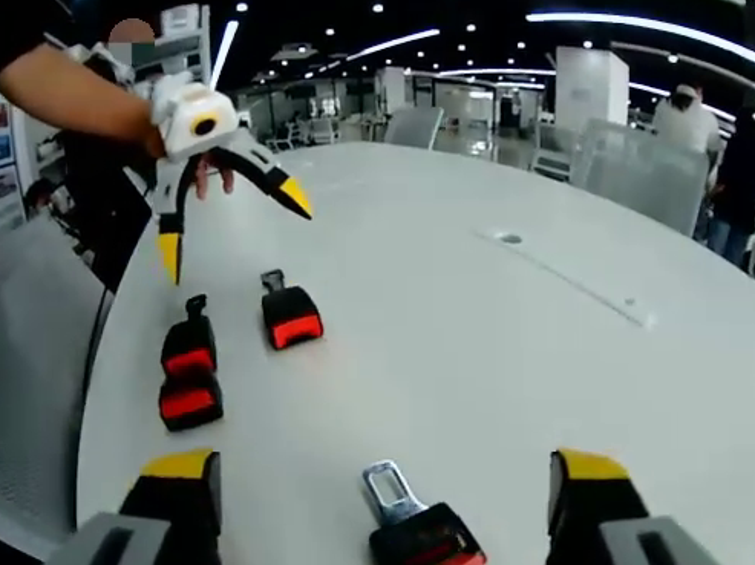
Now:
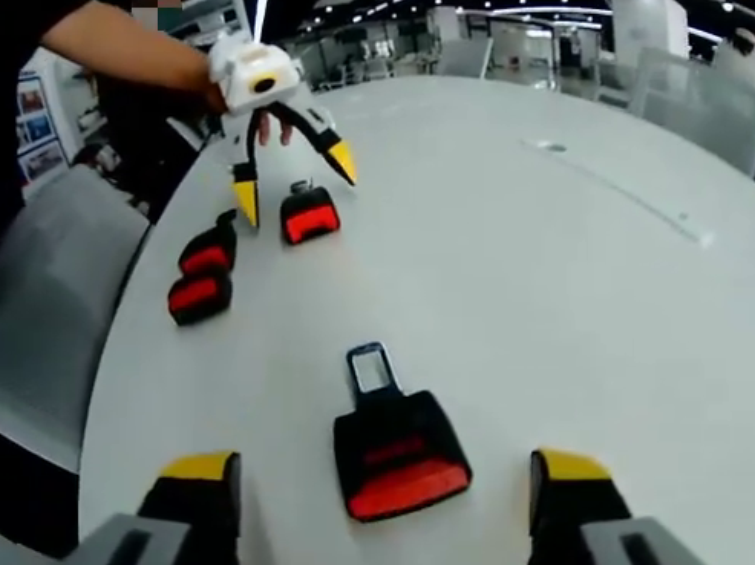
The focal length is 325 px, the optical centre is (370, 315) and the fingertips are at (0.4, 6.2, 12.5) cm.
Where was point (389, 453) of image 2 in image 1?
[425, 557]
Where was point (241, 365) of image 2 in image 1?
[251, 479]
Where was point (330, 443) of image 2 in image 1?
[366, 553]
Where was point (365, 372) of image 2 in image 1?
[382, 489]
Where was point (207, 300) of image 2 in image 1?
[203, 410]
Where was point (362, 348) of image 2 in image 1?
[375, 467]
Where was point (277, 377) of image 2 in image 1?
[294, 493]
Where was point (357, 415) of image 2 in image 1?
[387, 528]
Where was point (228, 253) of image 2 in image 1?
[211, 352]
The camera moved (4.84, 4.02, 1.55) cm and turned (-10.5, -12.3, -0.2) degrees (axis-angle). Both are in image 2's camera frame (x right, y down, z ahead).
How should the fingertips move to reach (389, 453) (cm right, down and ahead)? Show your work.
In image 1: (425, 557)
Lens distortion: too large to triangulate
Depth ≈ 11.7 cm
Right of the camera ≈ 0.7 cm
Down from the camera ≈ 5.3 cm
Offset = (right, down, depth) − fingertips = (0.7, 5.3, 11.7) − (0.4, 6.2, 12.5) = (0.3, -0.9, -0.8) cm
Is that point where the fingertips would close? yes
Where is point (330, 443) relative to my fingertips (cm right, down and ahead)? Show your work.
In image 1: (366, 553)
Lens distortion: large, but it mostly cancels out here
With the camera's turn undone = (366, 553) rotated by (10.5, 12.3, 0.2) degrees = (433, 475)
Disparity in x = 433 − 330 = 103 px
Pixels from centre = 433 − 370 = 63 px
Depth = (focal length × move right − pixels from centre × move ahead) ÷ disparity = (325 × 4.84 − 63 × 1.55) ÷ 103 = (1573 − 97.65) ÷ 103 = 1475.35 ÷ 103 = 14.3 cm
Right of the camera ≈ -1.9 cm
Down from the camera ≈ 6.0 cm
Offset = (right, down, depth) − fingertips = (-1.9, 6.0, 14.3) − (0.4, 6.2, 12.5) = (-2.3, -0.2, 1.8) cm
Is that point where the fingertips would close? no
